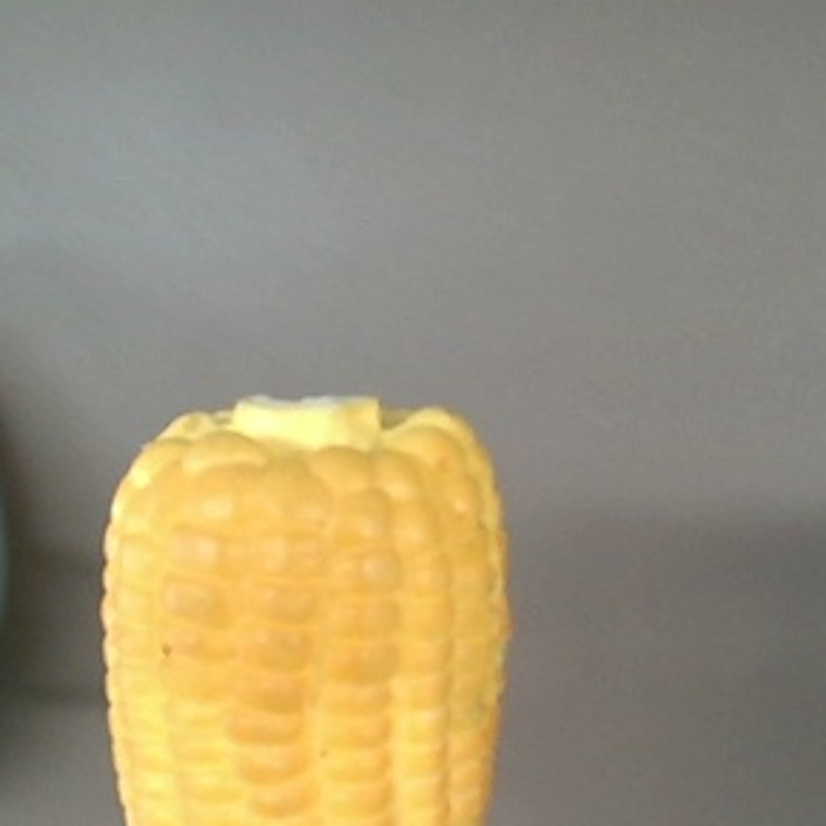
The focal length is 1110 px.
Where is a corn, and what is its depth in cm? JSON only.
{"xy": [303, 553], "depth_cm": 11.6}
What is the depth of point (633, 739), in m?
0.49
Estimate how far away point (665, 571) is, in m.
0.47
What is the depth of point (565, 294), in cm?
45.8
